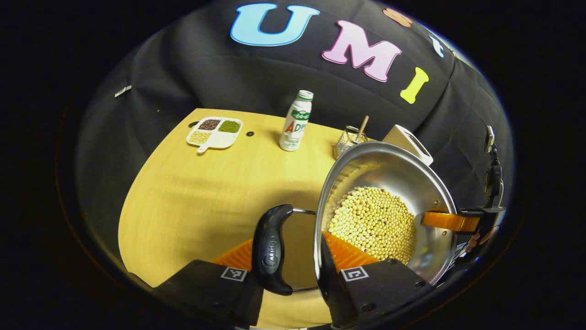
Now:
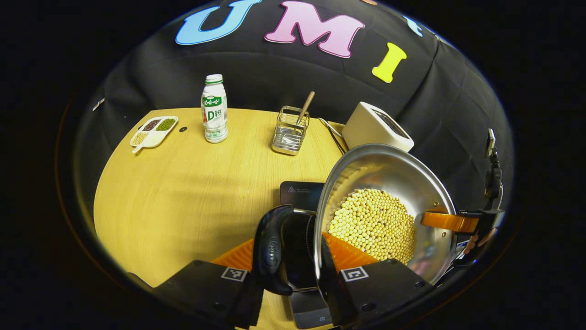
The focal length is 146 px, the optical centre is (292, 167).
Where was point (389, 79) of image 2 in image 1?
[412, 101]
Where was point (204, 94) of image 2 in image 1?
[296, 108]
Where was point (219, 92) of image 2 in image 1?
[309, 109]
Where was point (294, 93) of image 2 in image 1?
[338, 110]
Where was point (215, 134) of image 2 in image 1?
[294, 144]
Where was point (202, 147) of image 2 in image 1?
[276, 154]
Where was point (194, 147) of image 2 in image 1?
[268, 153]
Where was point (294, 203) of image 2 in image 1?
hidden
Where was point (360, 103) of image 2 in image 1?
[396, 126]
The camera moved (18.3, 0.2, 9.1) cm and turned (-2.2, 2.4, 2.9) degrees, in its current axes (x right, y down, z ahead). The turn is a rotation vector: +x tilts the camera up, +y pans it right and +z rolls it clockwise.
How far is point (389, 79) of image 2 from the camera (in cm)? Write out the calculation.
Match in image 1: (412, 101)
Lens distortion: too large to triangulate
Estimated depth ≈ 52.6 cm
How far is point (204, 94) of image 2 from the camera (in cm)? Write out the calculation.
Match in image 1: (296, 108)
Lens distortion: too large to triangulate
Estimated depth ≈ 24.6 cm
